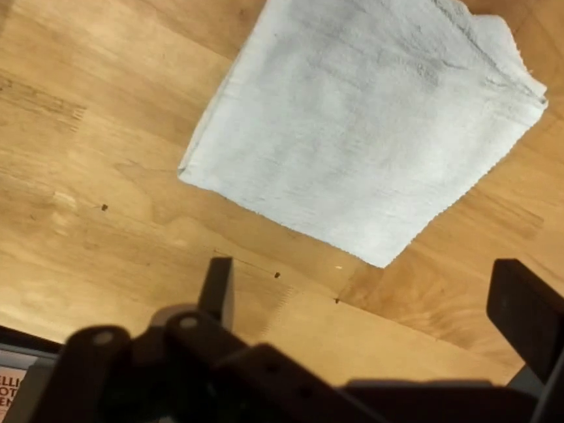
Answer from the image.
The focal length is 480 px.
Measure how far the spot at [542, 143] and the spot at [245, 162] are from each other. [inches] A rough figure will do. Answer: 10 inches
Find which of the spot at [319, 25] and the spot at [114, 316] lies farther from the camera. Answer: the spot at [114, 316]
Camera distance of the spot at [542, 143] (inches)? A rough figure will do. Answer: 16 inches
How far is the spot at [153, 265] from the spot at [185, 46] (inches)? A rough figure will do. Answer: 7 inches
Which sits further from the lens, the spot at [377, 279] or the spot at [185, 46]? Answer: the spot at [377, 279]
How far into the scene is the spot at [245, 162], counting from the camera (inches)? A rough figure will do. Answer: 15 inches
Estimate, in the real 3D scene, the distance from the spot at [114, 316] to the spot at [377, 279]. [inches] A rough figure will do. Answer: 10 inches
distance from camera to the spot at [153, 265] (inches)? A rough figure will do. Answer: 17 inches
